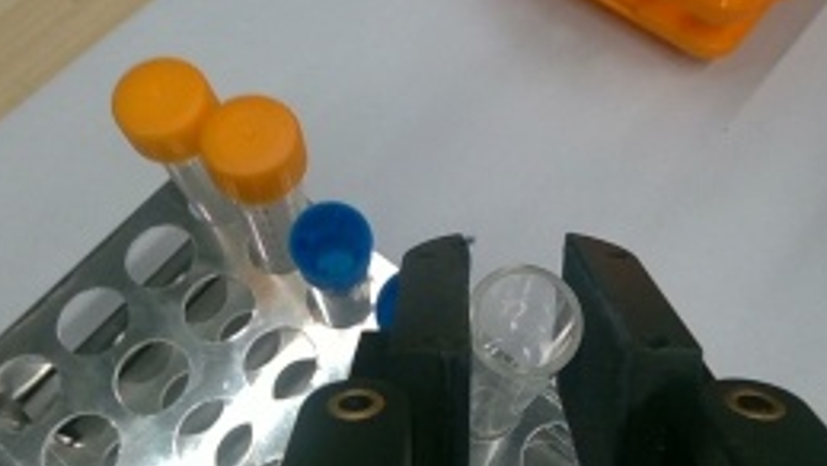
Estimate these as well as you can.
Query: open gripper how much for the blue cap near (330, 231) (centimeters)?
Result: Around 1.5 centimetres
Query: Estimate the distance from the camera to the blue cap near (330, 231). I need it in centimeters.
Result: Around 13.5 centimetres
